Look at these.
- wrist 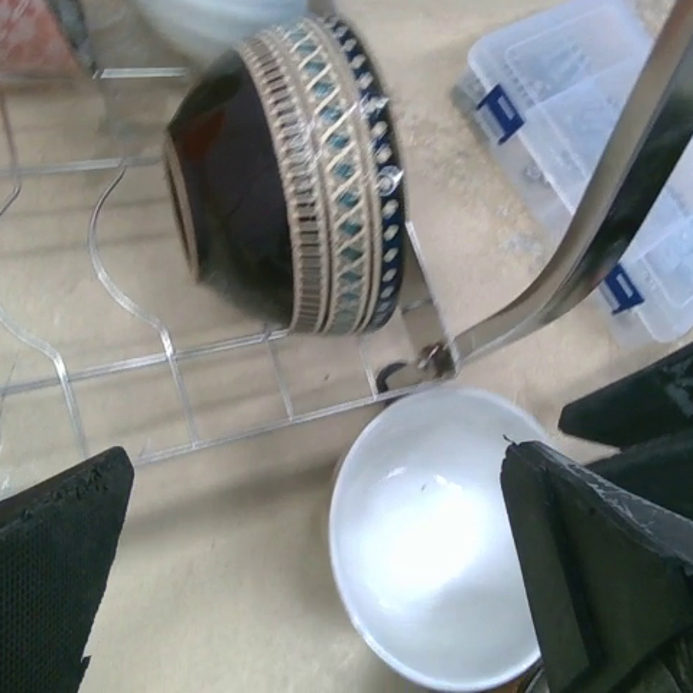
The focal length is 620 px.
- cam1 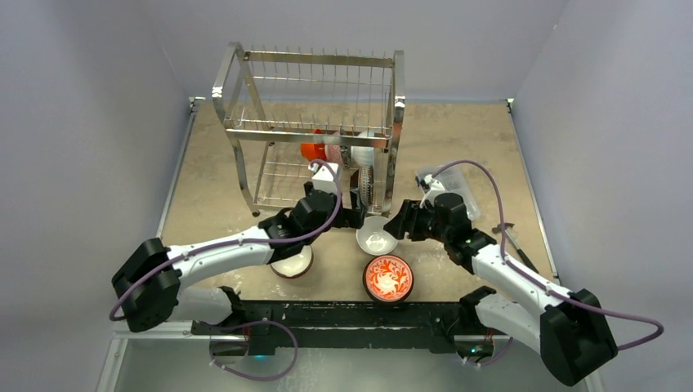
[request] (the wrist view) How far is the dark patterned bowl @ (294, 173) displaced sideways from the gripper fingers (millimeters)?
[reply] 11 mm left
